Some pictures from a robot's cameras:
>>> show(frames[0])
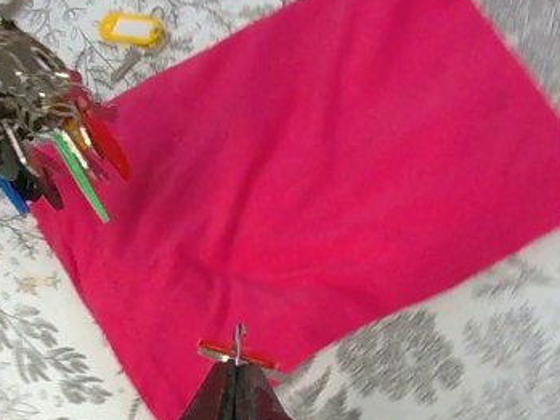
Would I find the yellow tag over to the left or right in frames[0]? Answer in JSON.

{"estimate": "left"}

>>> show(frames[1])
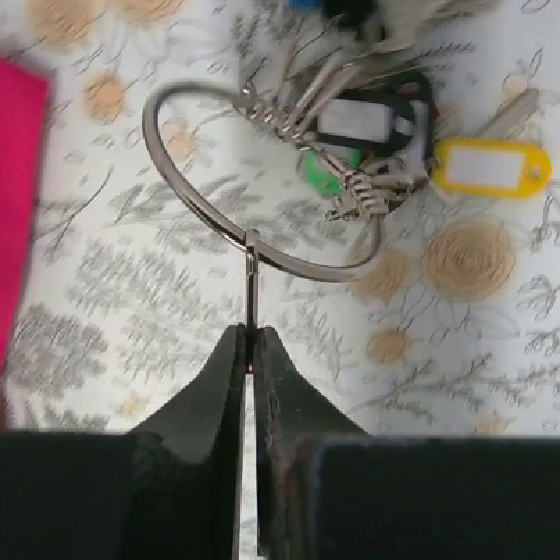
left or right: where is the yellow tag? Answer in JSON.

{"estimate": "right"}

